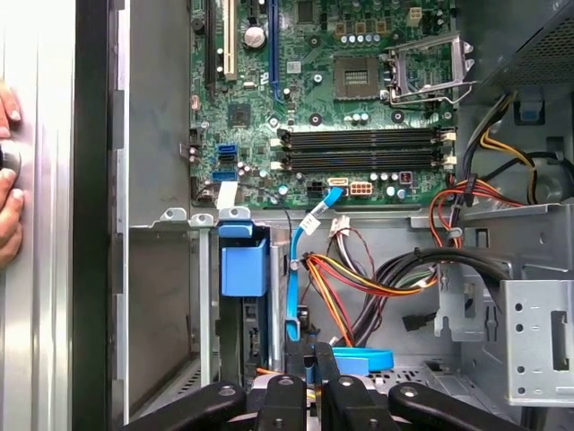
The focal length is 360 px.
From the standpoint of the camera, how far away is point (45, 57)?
37.5 cm

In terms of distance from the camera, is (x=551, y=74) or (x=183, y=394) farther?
(x=551, y=74)

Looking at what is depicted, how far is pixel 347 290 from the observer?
33.0 centimetres

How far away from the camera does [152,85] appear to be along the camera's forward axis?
0.890 ft

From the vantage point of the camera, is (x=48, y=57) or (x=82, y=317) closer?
(x=82, y=317)

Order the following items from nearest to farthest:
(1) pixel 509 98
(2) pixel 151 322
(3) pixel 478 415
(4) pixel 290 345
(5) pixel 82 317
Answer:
(3) pixel 478 415
(4) pixel 290 345
(5) pixel 82 317
(2) pixel 151 322
(1) pixel 509 98

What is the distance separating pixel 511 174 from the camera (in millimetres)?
320

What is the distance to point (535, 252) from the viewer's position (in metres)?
0.20

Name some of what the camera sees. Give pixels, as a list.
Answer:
- cables (359, 279)

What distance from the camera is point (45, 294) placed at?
367 mm

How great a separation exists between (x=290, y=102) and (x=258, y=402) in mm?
279

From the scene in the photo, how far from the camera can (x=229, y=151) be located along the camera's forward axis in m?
0.33

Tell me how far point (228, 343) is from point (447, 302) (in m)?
0.17

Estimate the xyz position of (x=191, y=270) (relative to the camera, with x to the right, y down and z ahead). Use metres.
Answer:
(-0.094, 0.049, 0.347)

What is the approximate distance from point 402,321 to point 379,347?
3.3 cm

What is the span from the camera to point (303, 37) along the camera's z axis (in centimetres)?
33.3

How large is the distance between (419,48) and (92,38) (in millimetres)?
261

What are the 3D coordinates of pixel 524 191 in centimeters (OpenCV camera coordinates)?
(21.5, -2.6, 31.8)
